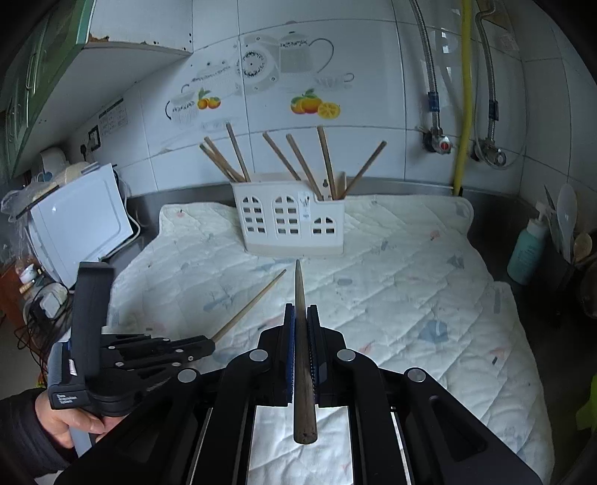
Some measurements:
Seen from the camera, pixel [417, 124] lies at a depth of 35.9 cm.
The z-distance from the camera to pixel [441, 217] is 41.4 cm.
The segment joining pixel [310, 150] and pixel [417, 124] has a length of 23.1 cm.
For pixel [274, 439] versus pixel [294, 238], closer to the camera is pixel [274, 439].
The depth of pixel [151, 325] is 29.1 cm.
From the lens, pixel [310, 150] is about 44.5 cm away.
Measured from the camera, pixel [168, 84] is 39.3 cm away.
